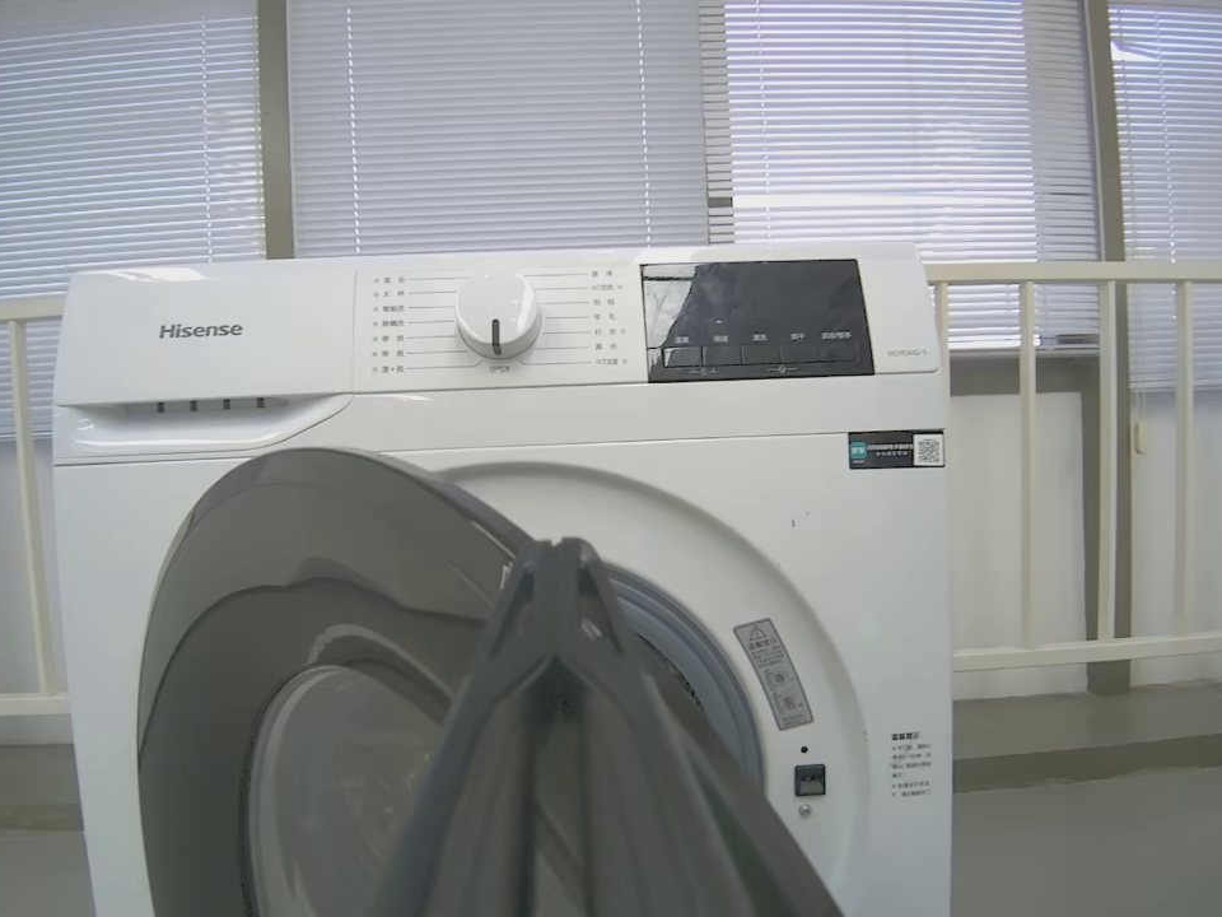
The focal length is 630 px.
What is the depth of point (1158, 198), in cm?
121.1
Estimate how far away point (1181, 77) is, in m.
1.192
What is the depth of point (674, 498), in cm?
39.9
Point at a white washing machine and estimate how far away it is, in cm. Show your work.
Pixel: (670, 403)
Endpoints: (60, 581), (947, 581)
Apparent size = 947 − 60 = 887 px
Actual size ≈ 55.5 cm
Distance from the camera = focal length × actual size ÷ apparent size = 630 × 55.5 ÷ 887 = 39.4 cm
